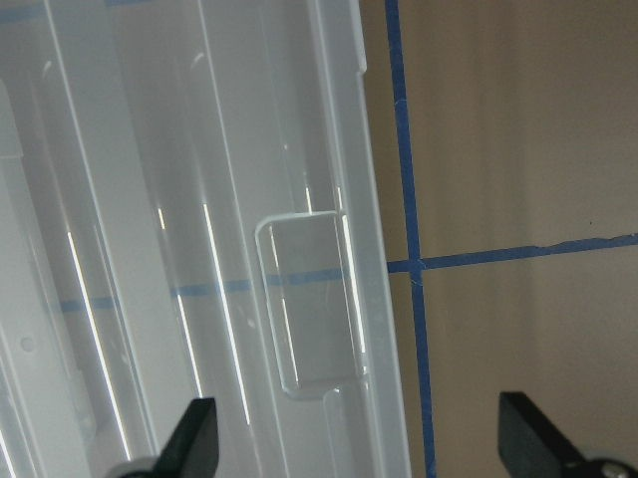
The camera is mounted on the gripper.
[request] Depth reading at the point at x=190, y=455, in cm? Say it as you would aloud.
[reply] twelve centimetres
[request] what depth is the point at x=561, y=419 at
(Unit: cm) Say it as you would aloud.
[reply] forty-three centimetres
[request] What's the depth to the point at x=555, y=122, in cm? Say it as you would aloud.
[reply] thirty-seven centimetres
[request] what depth is the point at x=373, y=216 at
(Unit: cm) Say it as you would aloud.
[reply] nineteen centimetres
[request] Depth of the point at x=571, y=132 from the viewer, in cm? Say it as you would aloud.
[reply] thirty-seven centimetres
